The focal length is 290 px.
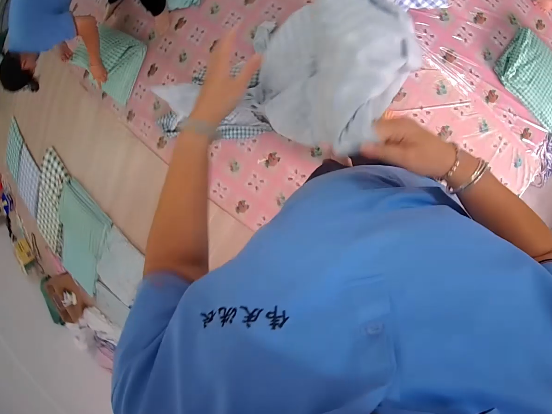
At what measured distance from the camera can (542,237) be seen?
23.5cm

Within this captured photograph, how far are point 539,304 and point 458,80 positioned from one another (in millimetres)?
1282

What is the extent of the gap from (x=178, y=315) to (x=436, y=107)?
1.303m

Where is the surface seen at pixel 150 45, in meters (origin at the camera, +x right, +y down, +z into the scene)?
(-0.776, -0.870, 1.331)

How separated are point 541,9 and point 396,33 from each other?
154.0cm

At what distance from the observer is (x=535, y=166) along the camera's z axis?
3.383ft

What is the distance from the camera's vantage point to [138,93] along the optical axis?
1.431 m

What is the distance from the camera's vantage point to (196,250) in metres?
0.362

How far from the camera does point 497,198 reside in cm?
26.6

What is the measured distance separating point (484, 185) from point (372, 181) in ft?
0.515

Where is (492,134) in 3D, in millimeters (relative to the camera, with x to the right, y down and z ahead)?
(1025, -343, 1044)

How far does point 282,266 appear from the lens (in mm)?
229

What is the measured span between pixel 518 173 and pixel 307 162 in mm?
1118

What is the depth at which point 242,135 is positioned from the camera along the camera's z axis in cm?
135.3

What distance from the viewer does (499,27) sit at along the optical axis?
0.871 m

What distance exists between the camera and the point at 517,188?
3.584 feet

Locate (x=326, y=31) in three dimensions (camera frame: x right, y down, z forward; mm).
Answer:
(64, -263, 366)
